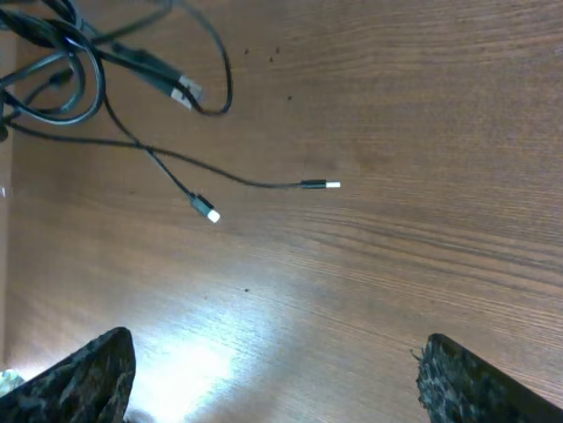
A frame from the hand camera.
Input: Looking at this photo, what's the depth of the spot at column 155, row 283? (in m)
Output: That's 0.528 m.
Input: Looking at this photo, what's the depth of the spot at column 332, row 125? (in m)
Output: That's 0.370 m.
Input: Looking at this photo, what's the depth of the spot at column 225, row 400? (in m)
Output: That's 0.452 m.
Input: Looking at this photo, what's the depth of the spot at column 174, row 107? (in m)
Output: That's 0.508 m.
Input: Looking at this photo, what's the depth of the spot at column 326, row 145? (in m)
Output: That's 0.374 m.
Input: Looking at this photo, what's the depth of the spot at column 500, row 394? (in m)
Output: That's 0.064 m.
